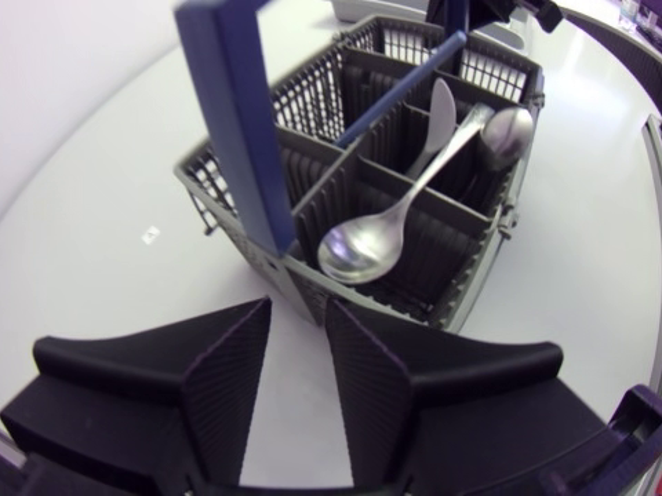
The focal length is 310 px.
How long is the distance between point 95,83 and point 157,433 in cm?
64.4

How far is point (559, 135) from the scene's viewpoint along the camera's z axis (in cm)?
28.6

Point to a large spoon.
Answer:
(362, 248)

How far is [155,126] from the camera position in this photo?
1.175 feet

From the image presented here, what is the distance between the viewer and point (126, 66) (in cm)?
43.8

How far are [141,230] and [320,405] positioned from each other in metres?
0.236

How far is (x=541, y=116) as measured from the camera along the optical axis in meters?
0.303

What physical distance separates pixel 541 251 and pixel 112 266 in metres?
0.399

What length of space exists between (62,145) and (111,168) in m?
0.215

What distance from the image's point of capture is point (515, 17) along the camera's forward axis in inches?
17.31

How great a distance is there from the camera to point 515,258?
0.227 metres

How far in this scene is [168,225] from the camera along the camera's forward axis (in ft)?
0.894

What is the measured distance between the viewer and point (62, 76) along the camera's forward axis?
0.332 metres

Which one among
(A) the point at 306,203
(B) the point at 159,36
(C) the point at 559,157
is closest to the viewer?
(A) the point at 306,203

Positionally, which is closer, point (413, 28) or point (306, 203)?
point (306, 203)

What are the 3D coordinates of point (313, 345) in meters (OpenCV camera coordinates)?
(-0.011, 0.068, 0.212)

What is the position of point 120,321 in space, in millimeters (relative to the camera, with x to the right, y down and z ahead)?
(-184, 70, 228)

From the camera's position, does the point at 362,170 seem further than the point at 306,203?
Yes
